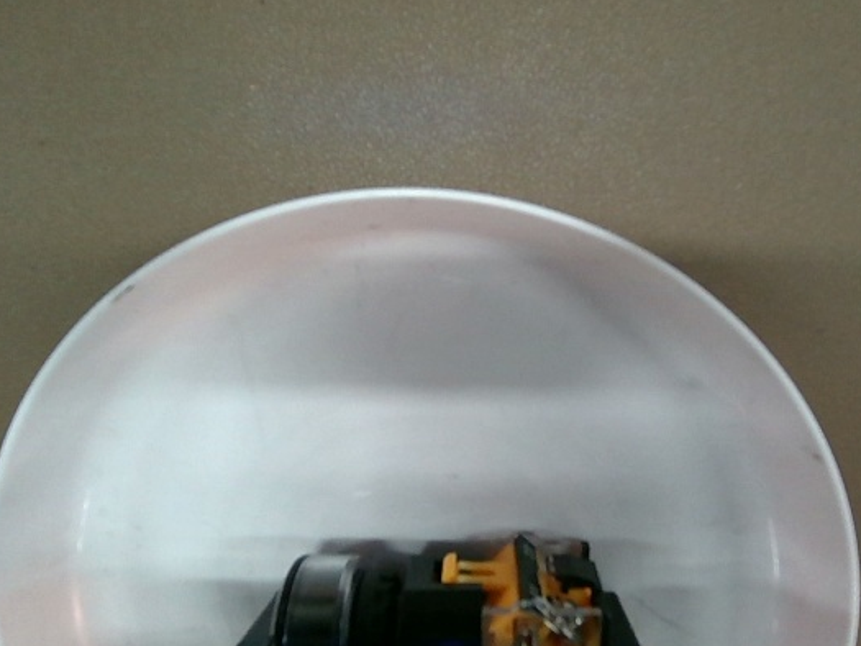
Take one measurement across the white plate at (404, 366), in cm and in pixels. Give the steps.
True size: about 16.7 cm
Edge pixels: (4, 446), (829, 450)
Size in pixels = sqrt((829 - 4)^2 + (450 - 446)^2) = 825 px
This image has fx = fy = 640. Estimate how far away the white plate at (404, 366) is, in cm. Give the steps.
Distance from the camera = focal length * true size / size in pixels = 640 * 16.7 / 825 = 13.0 cm
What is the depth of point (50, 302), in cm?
14.1
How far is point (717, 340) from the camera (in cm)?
12.3
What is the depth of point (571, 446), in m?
0.143
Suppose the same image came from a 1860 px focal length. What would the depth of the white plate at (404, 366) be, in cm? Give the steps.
Distance from the camera = focal length * true size / size in pixels = 1860 * 16.7 / 825 = 37.7 cm
